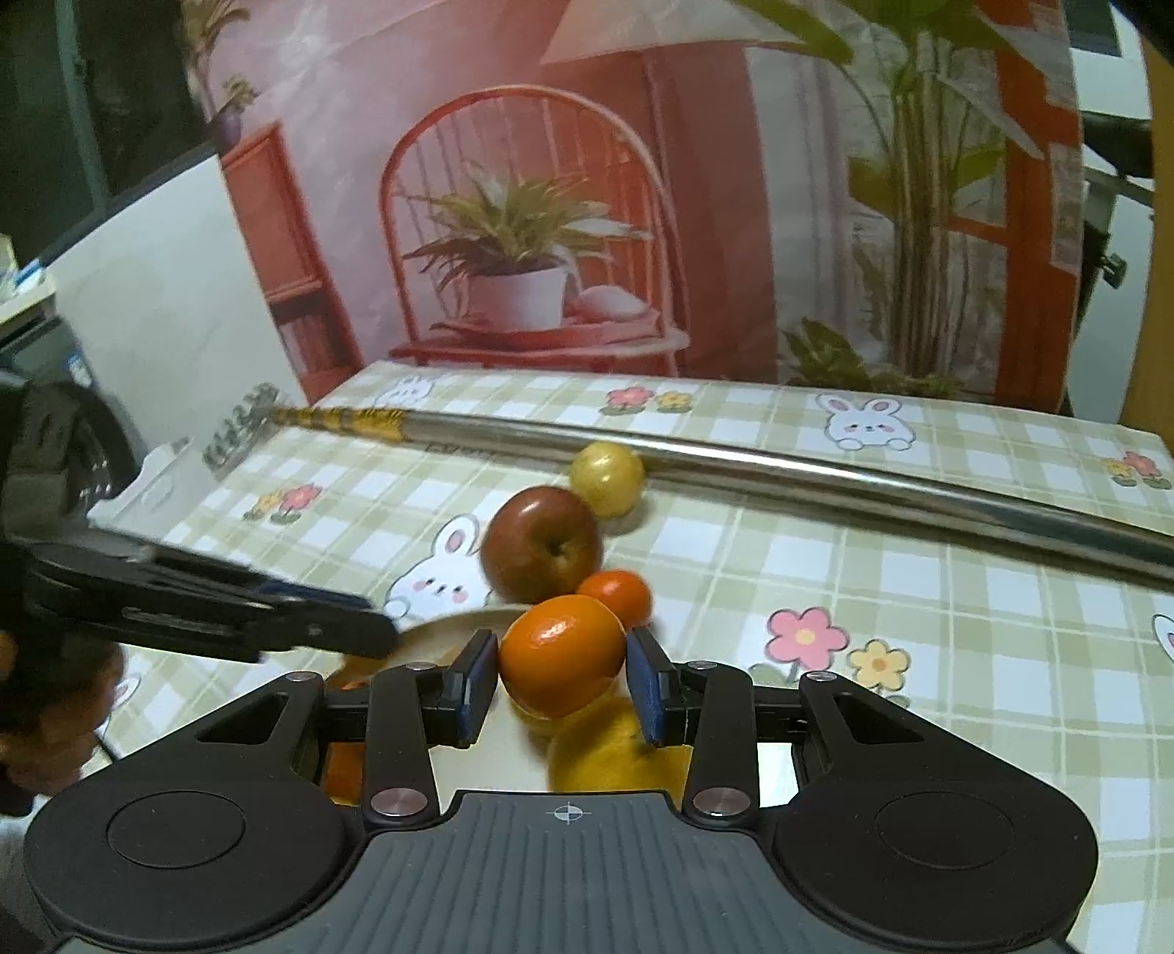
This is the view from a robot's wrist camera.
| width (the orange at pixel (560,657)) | 1.4 in. |
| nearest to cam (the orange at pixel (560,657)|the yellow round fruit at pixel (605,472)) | The orange. |
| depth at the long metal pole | 9.1 in. |
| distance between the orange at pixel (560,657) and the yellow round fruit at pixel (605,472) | 8.0 in. |
